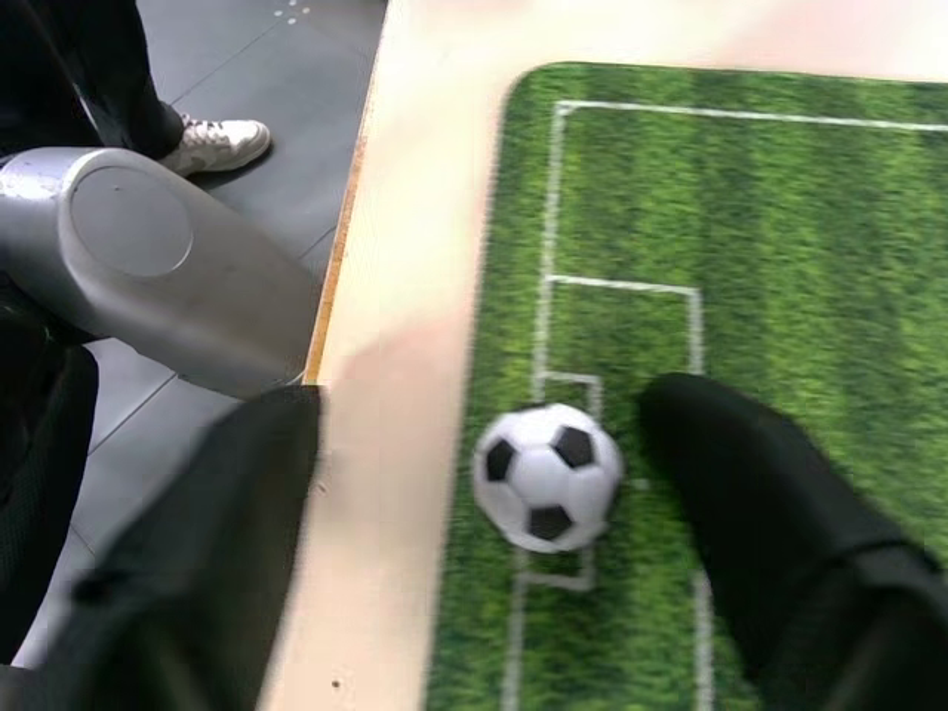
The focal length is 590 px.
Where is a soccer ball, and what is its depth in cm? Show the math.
Pixel: (544, 467)
Edge pixels: (473, 478), (621, 478)
Span in the image = 621 − 473 = 148 px
Physical span ≈ 2.4 cm
Depth = focal length × physical span ÷ span in the image = 590 × 2.4 ÷ 148 = 9.6 cm
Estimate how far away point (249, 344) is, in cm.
33.0
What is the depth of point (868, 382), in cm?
10.9
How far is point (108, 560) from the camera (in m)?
0.058
